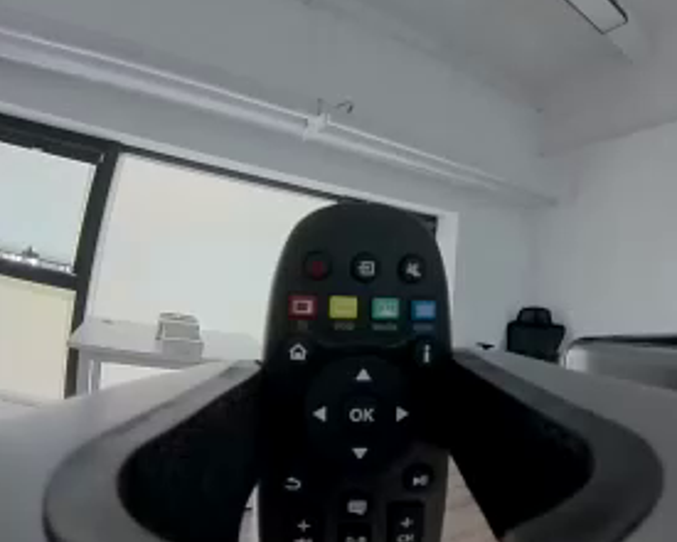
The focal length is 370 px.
> Please tell me the depth of the point at (x=272, y=129) as seen from the camera. Give it in m.
2.22
> Find a black remote control and give the pixel. If something is missing from the image, reply "skip".
(x=353, y=417)
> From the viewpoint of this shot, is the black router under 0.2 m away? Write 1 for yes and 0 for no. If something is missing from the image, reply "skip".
skip
